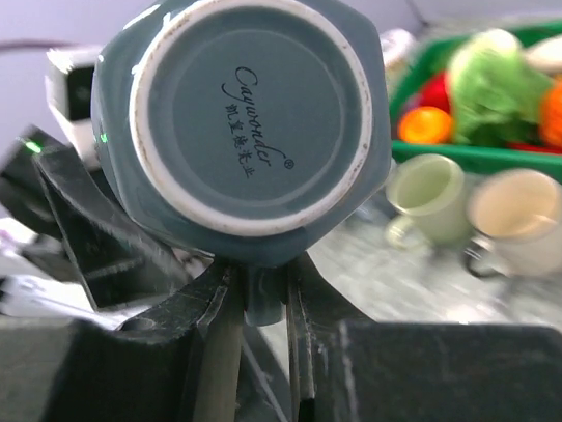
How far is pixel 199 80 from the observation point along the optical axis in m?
0.07

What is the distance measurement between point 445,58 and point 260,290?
684mm

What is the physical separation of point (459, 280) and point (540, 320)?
9.7cm

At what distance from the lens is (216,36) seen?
7.2 centimetres

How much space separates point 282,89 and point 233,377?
0.08 m

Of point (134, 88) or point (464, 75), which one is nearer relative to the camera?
point (134, 88)

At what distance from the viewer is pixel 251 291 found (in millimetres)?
111

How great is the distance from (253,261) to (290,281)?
0.01 m

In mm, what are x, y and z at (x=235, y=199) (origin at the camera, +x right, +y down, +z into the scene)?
(-9, -2, 79)

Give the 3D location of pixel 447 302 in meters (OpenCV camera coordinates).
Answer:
(0.198, 0.108, 0.487)

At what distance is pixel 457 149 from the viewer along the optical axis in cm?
53.0

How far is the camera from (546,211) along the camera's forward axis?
0.41m

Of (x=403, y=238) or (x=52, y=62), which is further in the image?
(x=403, y=238)

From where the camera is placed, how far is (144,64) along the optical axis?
2.76 inches

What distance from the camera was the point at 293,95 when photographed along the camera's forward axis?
77mm

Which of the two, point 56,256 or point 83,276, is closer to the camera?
point 83,276

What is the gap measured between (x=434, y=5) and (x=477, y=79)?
0.44 metres

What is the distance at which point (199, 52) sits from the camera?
2.85 inches

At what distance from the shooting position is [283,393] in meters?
0.56

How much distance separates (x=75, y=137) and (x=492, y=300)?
44.2 centimetres

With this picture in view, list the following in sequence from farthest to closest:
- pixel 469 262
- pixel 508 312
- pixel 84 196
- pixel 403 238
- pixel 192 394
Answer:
pixel 403 238, pixel 469 262, pixel 508 312, pixel 84 196, pixel 192 394

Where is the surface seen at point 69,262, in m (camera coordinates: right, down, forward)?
(-0.185, 0.045, 0.356)

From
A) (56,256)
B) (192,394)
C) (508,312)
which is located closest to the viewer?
(192,394)
